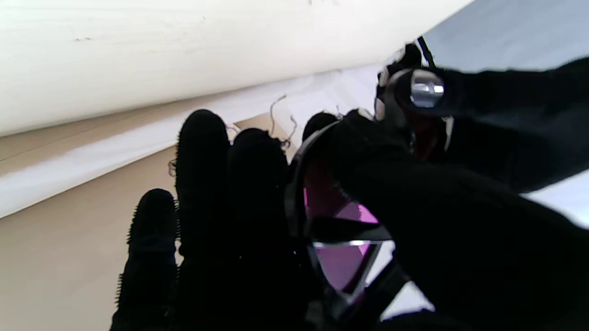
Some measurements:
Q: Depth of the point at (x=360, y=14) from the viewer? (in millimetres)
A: 437
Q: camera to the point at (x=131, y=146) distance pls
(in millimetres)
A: 361
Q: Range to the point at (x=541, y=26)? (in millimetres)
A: 864
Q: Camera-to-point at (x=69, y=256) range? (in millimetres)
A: 288
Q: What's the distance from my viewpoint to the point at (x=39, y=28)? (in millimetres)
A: 186
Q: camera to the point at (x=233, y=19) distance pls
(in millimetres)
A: 293
